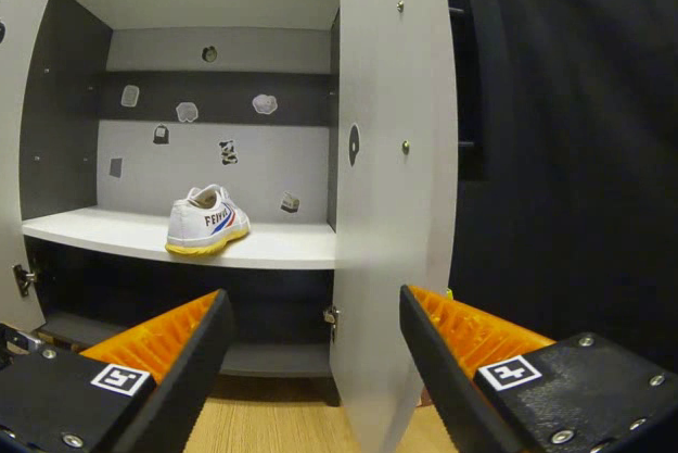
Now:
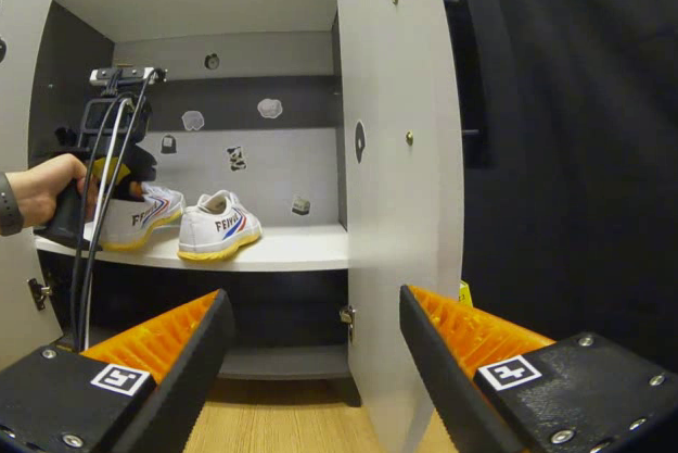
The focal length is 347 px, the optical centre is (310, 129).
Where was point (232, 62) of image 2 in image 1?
[229, 56]
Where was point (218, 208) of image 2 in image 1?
[208, 202]
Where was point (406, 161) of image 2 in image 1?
[400, 167]
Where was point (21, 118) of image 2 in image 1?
[15, 103]
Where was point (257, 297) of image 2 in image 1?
[245, 293]
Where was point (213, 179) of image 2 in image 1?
[204, 173]
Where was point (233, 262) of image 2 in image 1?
[221, 257]
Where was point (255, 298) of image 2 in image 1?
[243, 295]
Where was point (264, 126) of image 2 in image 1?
[257, 122]
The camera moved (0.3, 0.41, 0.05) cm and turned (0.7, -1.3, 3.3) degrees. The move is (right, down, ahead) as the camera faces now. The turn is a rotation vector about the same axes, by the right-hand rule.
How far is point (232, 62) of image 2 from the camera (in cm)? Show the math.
Same point in image 1: (229, 56)
Lens distortion: too large to triangulate
Estimated depth ≈ 69.9 cm
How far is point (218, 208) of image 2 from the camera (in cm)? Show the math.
Same point in image 1: (208, 202)
Lens distortion: too large to triangulate
Estimated depth ≈ 47.4 cm
